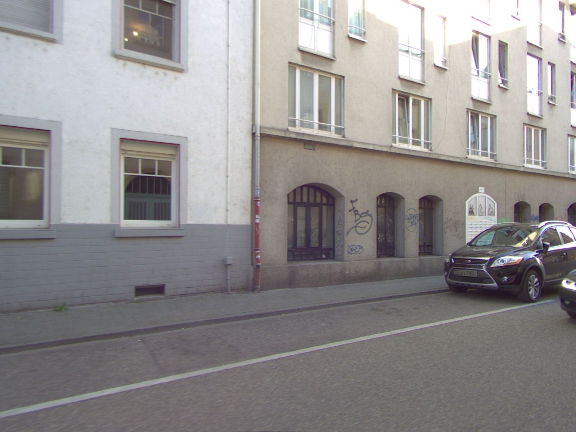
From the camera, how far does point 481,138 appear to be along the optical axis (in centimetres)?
1306

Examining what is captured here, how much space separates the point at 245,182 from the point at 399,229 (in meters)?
5.10

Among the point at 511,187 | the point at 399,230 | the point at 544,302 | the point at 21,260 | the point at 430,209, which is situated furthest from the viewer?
the point at 511,187

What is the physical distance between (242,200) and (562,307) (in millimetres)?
6588

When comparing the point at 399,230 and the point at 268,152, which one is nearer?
the point at 268,152

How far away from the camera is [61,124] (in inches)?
231

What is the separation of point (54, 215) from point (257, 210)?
12.8 ft

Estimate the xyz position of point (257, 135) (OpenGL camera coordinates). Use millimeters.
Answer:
(-689, 1757, -7998)

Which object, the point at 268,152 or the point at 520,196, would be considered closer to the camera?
the point at 268,152

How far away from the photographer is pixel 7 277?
17.8ft

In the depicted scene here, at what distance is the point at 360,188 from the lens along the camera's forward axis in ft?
31.5

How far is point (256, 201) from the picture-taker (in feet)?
25.6

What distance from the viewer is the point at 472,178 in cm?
1220

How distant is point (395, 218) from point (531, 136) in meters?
8.51

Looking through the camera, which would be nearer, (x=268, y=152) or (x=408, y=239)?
(x=268, y=152)

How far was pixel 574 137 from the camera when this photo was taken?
16.2m

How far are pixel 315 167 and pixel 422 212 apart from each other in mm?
4868

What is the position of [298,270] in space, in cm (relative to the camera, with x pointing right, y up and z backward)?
(24, -124, -844)

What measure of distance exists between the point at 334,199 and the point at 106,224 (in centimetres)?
556

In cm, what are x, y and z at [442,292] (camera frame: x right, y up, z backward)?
(359, -171, -840)

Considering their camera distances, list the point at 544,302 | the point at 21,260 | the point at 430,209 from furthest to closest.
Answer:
the point at 430,209 → the point at 544,302 → the point at 21,260

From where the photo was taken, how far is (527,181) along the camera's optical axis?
13937mm

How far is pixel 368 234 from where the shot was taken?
9.70 meters
